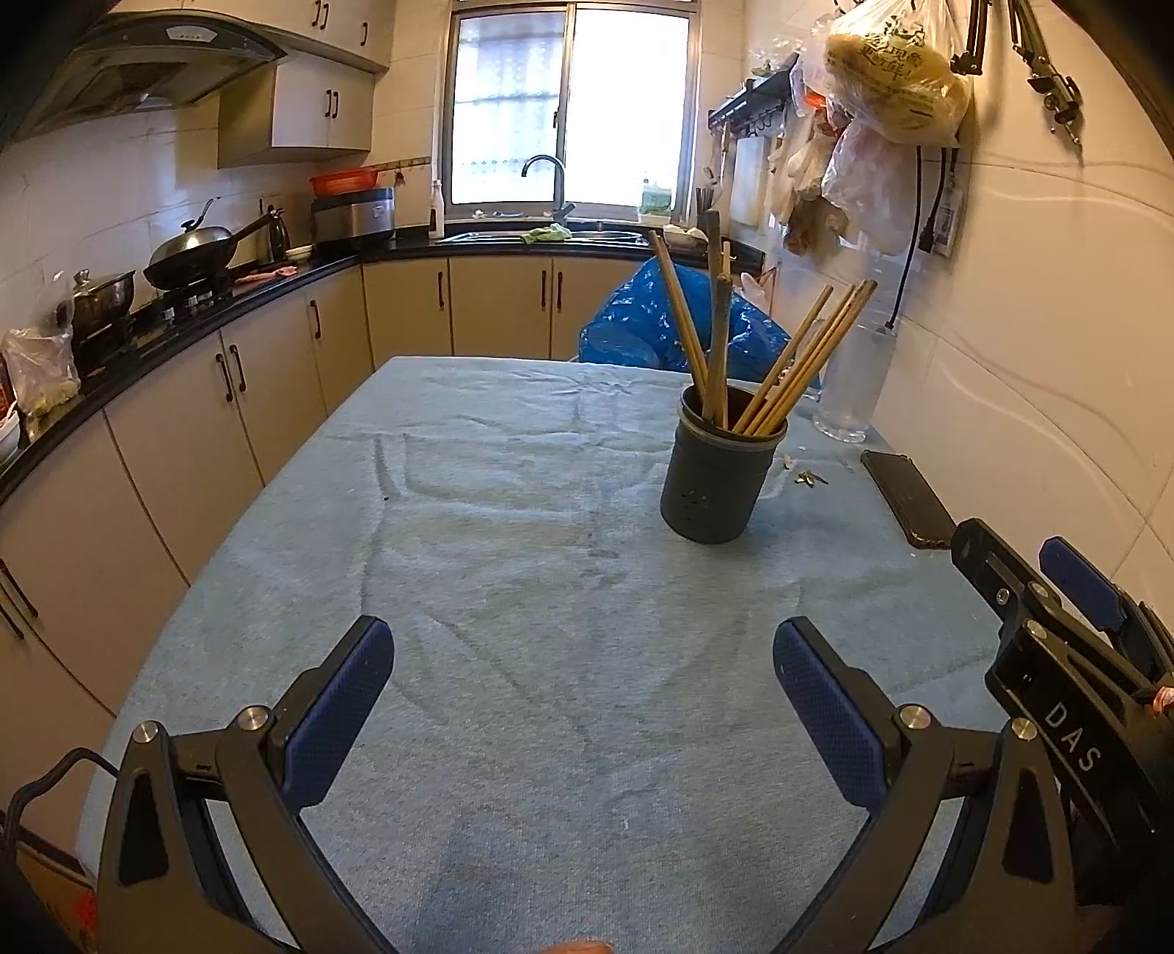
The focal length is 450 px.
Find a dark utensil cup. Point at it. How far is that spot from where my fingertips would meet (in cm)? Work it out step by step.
Where the fingertips would meet: pixel (583, 606), depth ≈ 13.1 cm
Dark utensil cup: pixel (715, 478), depth ≈ 30.4 cm
Ahead = object depth - fingertip depth = 30.4 - 13.1 = 17.3 cm
Right of the fingertips ≈ 9.1 cm
Down from the fingertips ≈ -4.2 cm
Distance = √(ahead² + right² + down²) = √(17.3² + 9.1² + (-4.2)²) = 20.0 cm
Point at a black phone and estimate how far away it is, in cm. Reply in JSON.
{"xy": [927, 525], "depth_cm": 36.0}
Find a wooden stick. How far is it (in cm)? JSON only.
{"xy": [797, 339], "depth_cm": 31.0}
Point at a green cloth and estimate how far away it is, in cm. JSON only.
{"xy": [548, 233], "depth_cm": 134.6}
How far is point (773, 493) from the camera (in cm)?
39.9
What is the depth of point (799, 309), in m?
1.04
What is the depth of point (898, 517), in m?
0.38
